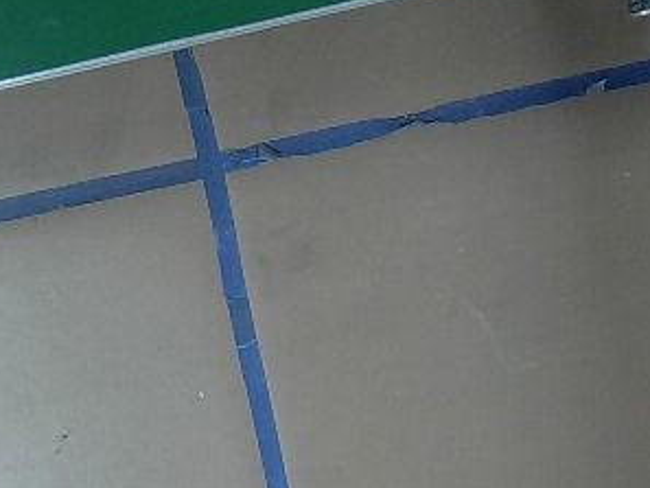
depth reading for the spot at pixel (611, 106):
0.479 m.
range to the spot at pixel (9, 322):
0.459 m.
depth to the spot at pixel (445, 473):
0.490 m.
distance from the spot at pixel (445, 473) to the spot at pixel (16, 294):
0.220 m.
